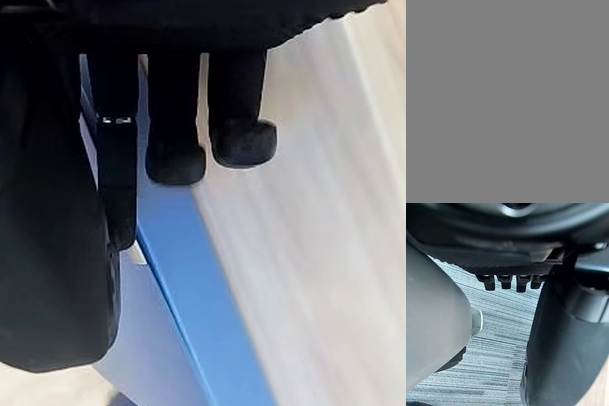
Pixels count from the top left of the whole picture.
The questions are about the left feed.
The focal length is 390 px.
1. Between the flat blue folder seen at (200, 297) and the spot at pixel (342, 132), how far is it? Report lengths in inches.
3.7 inches
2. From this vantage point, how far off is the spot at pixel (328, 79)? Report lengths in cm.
11.3 centimeters
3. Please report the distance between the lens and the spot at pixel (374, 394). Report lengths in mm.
158 millimeters
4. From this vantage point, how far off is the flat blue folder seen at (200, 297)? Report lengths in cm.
17.4 centimeters
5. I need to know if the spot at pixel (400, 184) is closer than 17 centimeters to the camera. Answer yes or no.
yes
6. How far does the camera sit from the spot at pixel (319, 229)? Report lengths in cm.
13.9 centimeters
